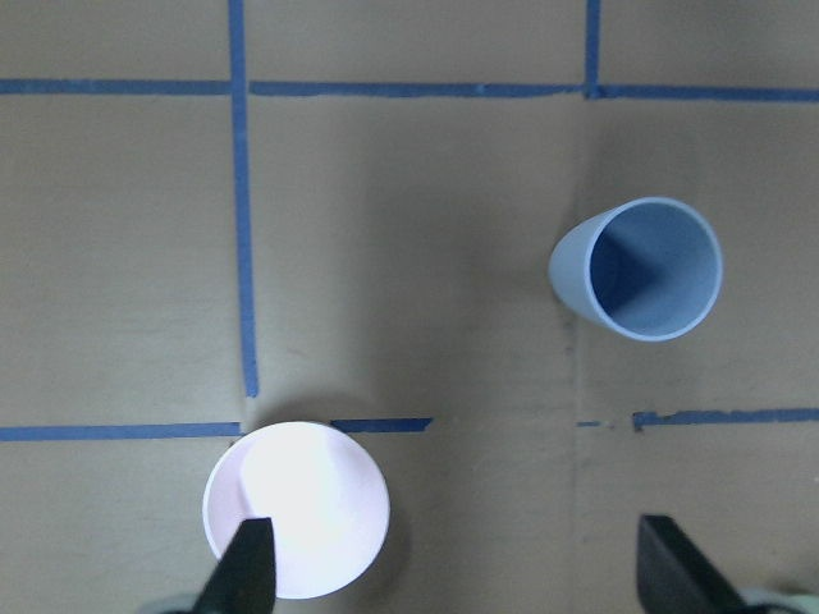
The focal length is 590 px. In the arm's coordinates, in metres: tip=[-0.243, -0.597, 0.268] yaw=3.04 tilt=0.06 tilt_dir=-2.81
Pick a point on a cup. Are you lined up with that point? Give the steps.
Cup: at (637, 269)
Going straight down, the gripper lands at: (411, 358)
Gap right in the image ≈ 0.153 m
Gap up in the image ≈ 0.063 m
Image right, in the arm's axes = (cos(yaw), sin(yaw)) = (cos(3.04), sin(3.04)) = (-0.995, 0.101)
Image up, in the arm's axes = (-sin(yaw), cos(yaw)) = (-0.101, -0.995)
Move = gap right × image right + gap up × image up = 0.153 × (-0.995, 0.101) + 0.063 × (-0.101, -0.995) = (-0.159, -0.047) m
New position = tip + move = (-0.243, -0.597) + (-0.159, -0.047) = (-0.402, -0.644) m
Length of the move = √((-0.159)² + (-0.047)²) = 0.166 m
Lined up (within 0.02 m)? 0.166 ≥ 0.02, so no
